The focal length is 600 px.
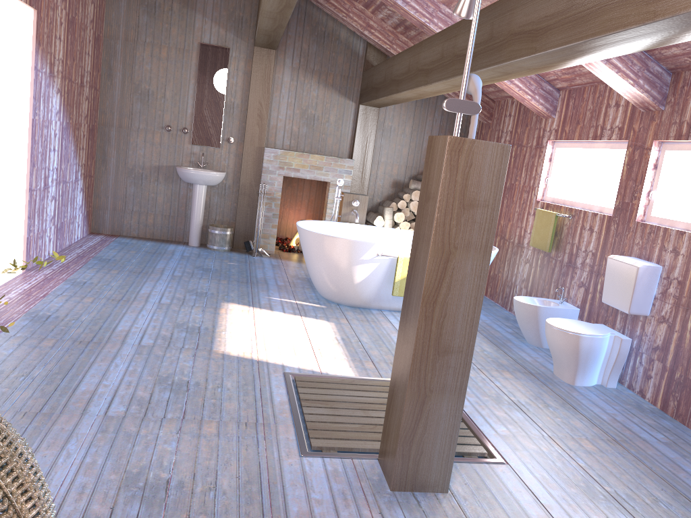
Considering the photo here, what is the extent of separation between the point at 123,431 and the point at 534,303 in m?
3.59

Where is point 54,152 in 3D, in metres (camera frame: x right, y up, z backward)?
(-2.73, 1.00, -5.62)

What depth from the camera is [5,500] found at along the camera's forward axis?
1243 millimetres

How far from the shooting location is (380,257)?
204 inches

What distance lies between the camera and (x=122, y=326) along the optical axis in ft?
13.4

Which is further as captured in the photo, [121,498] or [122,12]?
[122,12]

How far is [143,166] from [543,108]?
4.63 m

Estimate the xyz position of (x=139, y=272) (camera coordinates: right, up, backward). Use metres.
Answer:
(-1.95, -0.12, -5.66)

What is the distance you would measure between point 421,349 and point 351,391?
1.19 m

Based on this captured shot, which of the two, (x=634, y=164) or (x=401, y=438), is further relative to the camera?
(x=634, y=164)

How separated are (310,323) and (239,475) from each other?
7.64 ft

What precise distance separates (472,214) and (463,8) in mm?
942

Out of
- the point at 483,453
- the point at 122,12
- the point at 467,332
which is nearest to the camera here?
the point at 467,332

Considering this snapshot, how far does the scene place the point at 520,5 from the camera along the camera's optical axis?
328 centimetres

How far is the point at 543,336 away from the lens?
492cm

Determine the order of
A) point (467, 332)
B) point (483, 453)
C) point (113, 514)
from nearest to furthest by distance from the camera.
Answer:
point (113, 514), point (467, 332), point (483, 453)

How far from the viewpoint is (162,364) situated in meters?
3.52

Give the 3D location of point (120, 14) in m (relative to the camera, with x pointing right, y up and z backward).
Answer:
(-2.60, 2.82, -6.90)

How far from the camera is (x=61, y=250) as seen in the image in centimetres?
613

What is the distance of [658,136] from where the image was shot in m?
4.21

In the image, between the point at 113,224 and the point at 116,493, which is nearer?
the point at 116,493

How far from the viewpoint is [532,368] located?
4.40 metres

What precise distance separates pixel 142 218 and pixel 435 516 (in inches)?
235
